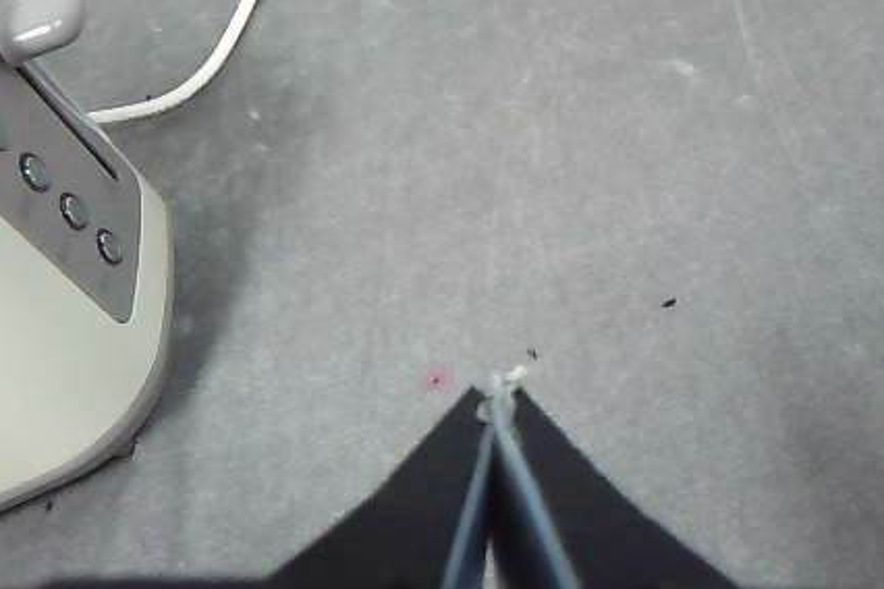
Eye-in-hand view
| left/right shift for the button at 71,206 (inches; use signs: + is right) | -6.0 |
| fingers to the button at 71,206 forward along the gripper's pointing direction (inches) | 7.5 |
